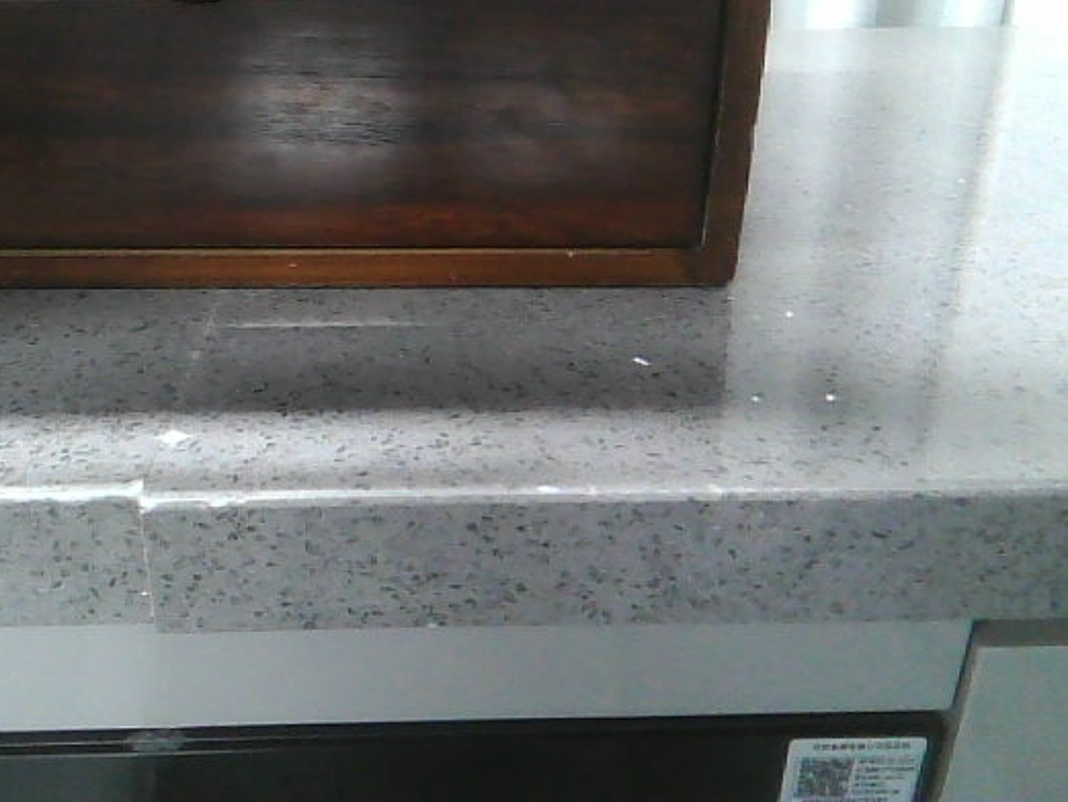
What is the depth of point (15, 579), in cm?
24.8
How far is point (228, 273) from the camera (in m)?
0.343
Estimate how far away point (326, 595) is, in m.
0.247
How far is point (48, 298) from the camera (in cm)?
34.4
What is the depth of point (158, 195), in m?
0.334
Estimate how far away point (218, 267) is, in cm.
34.3
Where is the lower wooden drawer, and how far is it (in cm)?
(431, 119), 32.7 cm
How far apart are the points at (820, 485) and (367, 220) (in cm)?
16.7
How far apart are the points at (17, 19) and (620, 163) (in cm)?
19.6
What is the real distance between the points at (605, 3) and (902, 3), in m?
0.697
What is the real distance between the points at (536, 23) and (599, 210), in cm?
6.5
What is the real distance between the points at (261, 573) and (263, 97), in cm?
15.4
